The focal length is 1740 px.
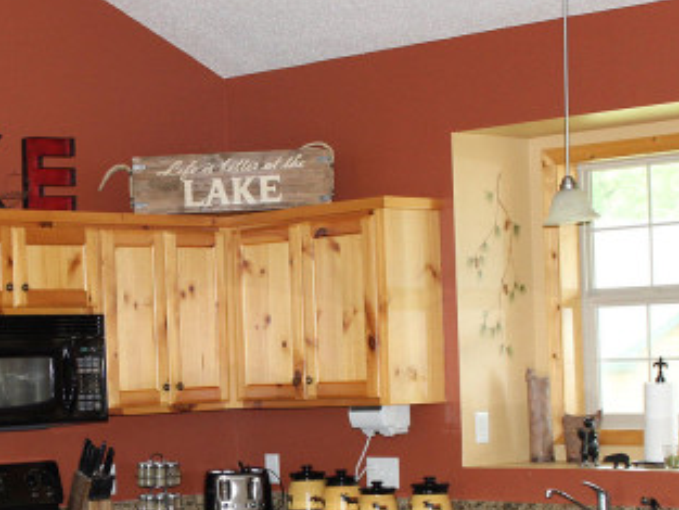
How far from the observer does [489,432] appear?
6590 millimetres

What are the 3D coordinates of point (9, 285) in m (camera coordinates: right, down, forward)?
(-1.15, 0.10, 6.05)

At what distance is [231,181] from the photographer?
21.8 ft

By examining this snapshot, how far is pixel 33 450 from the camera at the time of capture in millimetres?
6503

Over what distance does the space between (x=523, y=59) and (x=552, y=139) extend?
0.49 m

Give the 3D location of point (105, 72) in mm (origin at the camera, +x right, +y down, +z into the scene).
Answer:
(-929, -725, 6925)

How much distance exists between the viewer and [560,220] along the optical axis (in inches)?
221

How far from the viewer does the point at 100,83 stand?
690cm

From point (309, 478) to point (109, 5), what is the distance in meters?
2.03

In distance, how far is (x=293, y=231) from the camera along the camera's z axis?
6578 mm

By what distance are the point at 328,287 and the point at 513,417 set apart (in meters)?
0.87

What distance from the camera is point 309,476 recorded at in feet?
22.2

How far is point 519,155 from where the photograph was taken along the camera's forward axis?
6841 mm

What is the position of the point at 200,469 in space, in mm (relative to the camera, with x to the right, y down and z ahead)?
(-567, 882, 7120)

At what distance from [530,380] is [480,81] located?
3.73 feet

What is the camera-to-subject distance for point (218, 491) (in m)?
6.72

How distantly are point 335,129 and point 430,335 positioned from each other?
0.96 metres

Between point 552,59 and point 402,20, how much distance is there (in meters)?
0.60

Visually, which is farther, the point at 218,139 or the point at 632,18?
the point at 218,139
